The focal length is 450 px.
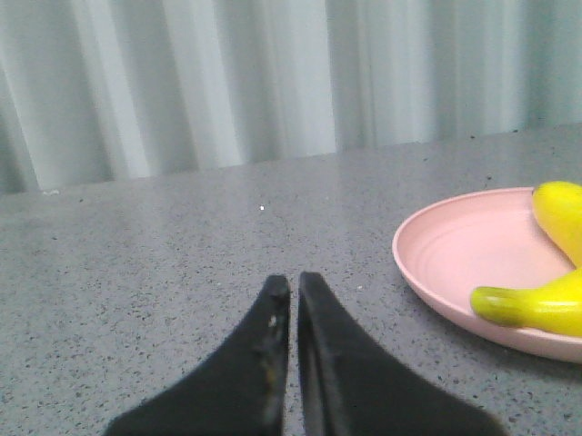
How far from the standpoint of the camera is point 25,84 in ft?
2.170

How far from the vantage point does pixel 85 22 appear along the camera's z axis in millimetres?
635

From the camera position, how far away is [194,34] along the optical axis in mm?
645

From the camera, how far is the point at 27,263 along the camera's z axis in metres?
0.430

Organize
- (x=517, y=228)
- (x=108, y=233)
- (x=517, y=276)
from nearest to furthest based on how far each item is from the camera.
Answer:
(x=517, y=276) < (x=517, y=228) < (x=108, y=233)

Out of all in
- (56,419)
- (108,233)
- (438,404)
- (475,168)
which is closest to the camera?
(438,404)

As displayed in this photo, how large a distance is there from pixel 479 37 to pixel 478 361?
542 mm

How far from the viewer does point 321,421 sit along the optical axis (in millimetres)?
65

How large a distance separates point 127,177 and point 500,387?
24.90 inches

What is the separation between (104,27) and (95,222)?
294mm

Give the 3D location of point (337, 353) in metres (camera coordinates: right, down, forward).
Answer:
(0.008, 0.025, 0.074)

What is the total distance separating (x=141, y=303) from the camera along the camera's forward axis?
1.101 feet

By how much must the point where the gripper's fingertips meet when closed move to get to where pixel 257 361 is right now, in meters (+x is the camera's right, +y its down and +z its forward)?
(-0.005, -0.008, -0.045)

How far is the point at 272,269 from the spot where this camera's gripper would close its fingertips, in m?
0.250

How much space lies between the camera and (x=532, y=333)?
209 mm

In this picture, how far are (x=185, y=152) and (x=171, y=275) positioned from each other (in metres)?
0.372

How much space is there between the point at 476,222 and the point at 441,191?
0.129 m

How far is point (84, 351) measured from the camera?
288 mm

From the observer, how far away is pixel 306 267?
0.361m

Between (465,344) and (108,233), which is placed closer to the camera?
(465,344)

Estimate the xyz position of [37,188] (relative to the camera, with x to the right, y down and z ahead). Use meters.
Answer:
(-0.399, -0.018, 0.712)

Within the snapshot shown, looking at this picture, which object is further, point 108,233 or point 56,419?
point 108,233

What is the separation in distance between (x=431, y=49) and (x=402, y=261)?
1.479 feet

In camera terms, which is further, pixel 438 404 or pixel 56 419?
pixel 56 419

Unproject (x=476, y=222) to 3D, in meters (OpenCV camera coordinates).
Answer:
(0.153, 0.018, 0.373)

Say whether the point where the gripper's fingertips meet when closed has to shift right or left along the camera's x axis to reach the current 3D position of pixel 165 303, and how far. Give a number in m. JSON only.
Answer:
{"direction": "left", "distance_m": 0.093}

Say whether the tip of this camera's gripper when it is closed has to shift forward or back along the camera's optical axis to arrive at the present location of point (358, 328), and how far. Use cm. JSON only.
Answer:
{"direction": "back", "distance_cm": 3.1}
